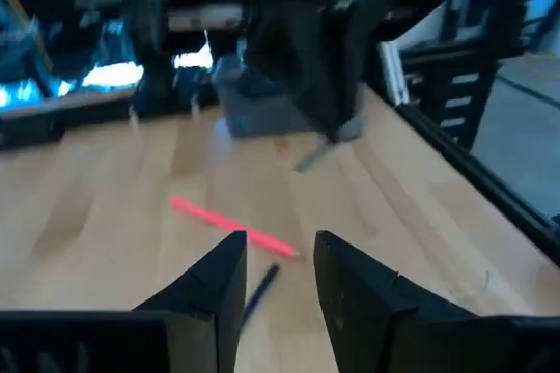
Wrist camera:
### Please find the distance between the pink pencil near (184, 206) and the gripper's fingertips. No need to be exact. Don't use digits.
Twenty-nine centimetres

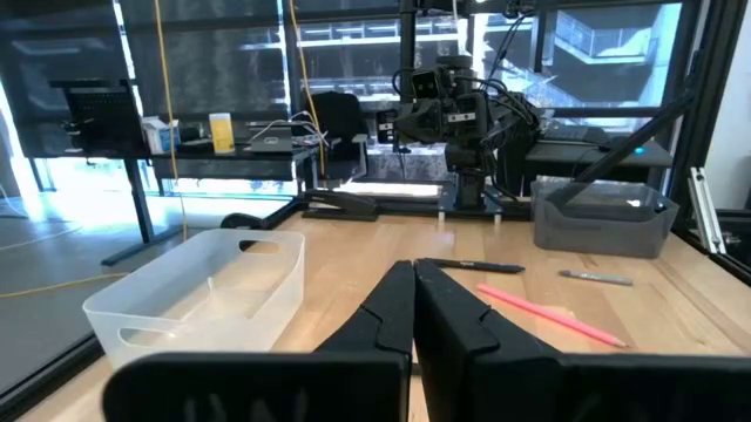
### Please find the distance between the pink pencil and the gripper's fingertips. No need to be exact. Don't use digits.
Thirty-seven centimetres

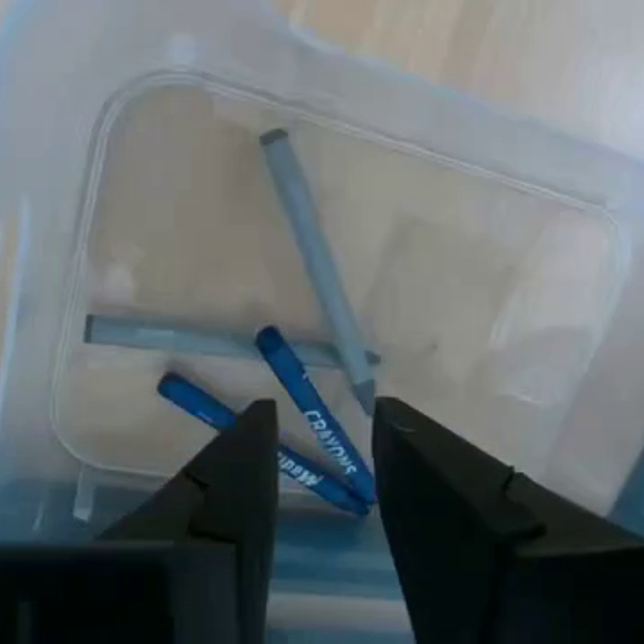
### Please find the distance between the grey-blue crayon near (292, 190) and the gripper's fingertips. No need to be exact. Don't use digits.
Eight centimetres

